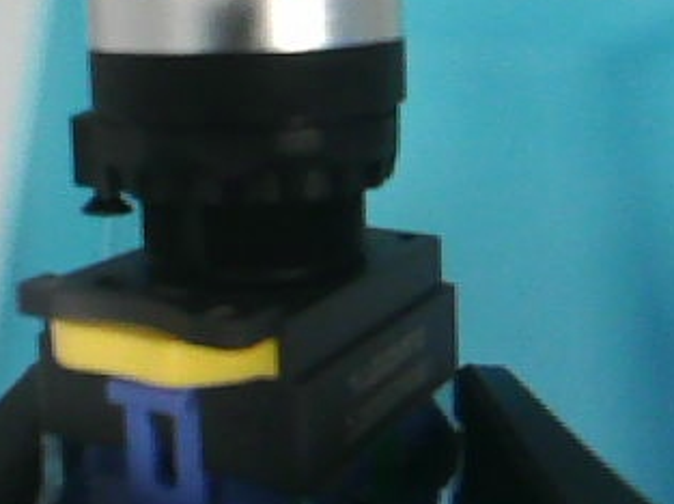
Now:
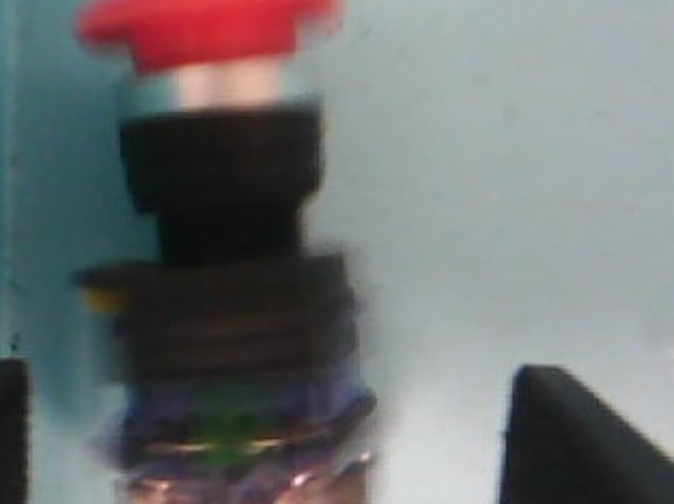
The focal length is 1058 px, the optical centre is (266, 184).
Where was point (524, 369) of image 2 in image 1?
on the gripper
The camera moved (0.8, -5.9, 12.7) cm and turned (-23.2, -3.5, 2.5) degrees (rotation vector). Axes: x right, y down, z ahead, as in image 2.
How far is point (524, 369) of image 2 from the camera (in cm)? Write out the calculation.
In image 1: it moves with the camera, so can't triangulate
Estimated depth ≈ 11.7 cm
